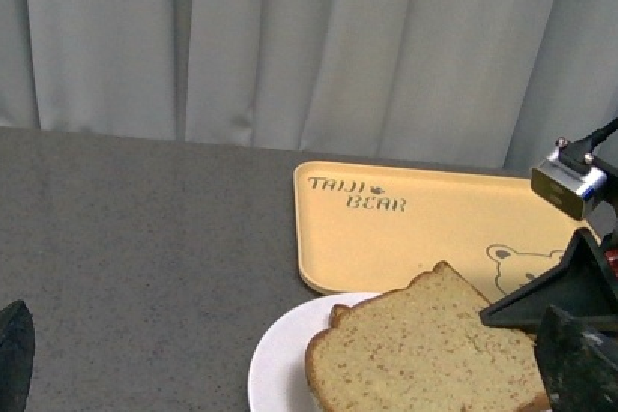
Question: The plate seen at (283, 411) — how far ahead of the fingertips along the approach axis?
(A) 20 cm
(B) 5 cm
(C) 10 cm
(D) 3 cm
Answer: A

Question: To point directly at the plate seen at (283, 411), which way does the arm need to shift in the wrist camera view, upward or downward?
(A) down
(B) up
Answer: A

